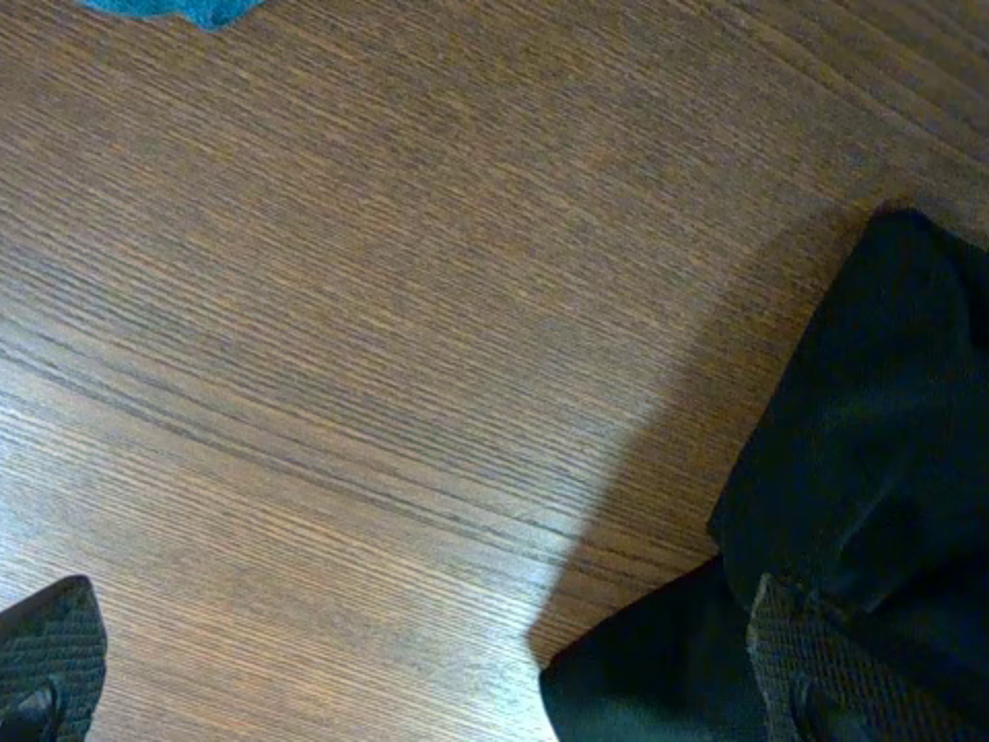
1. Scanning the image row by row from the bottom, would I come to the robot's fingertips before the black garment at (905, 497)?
yes
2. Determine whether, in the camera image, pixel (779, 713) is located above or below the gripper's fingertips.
below
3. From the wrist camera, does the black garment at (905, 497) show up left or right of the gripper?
right
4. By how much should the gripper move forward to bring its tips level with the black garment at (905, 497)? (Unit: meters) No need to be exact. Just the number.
0.10
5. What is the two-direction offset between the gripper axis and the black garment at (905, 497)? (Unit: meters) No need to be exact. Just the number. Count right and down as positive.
(0.15, 0.05)
